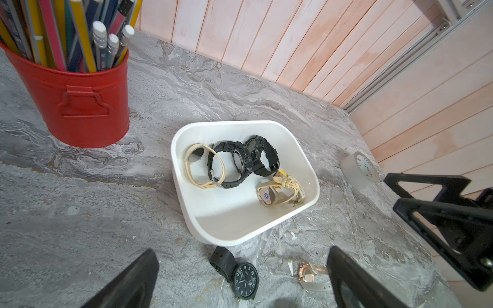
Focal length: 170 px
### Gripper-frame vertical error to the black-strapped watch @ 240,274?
Move the gripper 5.8 in down.

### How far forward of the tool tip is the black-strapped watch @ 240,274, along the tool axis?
Estimated 3.1 in.

